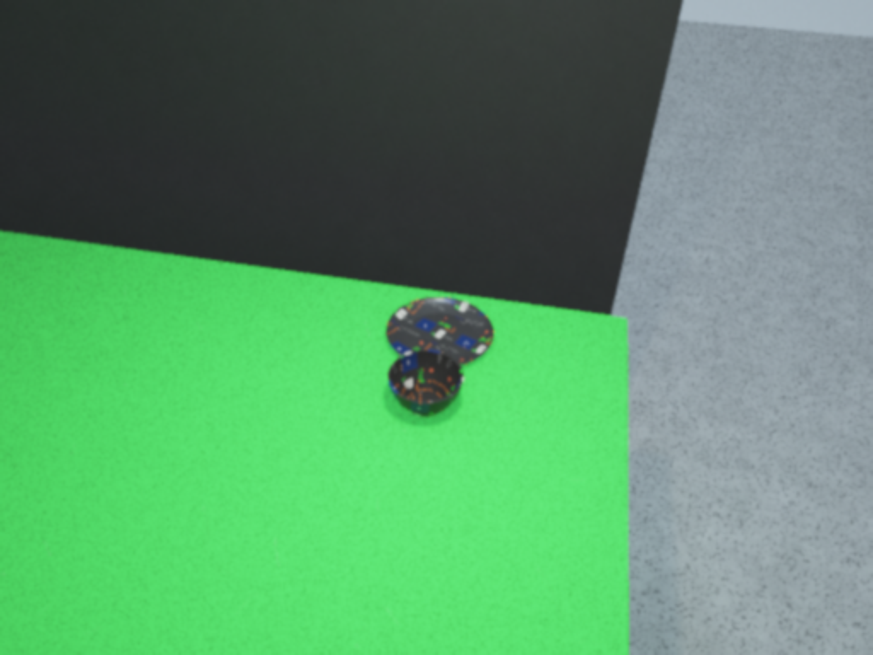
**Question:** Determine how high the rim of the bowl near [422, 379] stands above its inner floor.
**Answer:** 5 centimetres

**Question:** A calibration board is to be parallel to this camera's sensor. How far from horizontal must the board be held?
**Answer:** 50°

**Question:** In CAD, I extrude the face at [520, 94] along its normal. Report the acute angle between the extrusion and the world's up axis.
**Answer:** 90°

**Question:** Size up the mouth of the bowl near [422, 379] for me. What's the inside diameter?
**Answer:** 9 centimetres

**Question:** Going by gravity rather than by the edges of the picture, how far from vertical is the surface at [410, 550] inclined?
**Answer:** 90°

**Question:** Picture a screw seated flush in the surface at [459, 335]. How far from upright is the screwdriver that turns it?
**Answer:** 0°

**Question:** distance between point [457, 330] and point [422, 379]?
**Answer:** 12 centimetres

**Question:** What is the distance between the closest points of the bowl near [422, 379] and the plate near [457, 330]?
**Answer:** 2 centimetres

